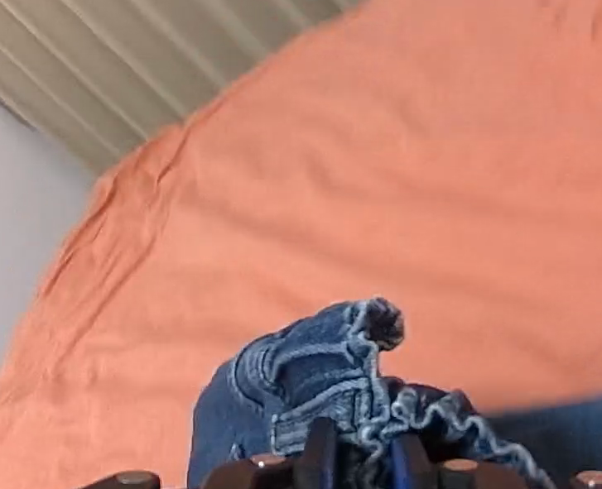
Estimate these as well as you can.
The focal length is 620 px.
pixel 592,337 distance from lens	29.4 cm.
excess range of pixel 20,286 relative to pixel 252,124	69.1 cm.
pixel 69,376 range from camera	71.9 cm.
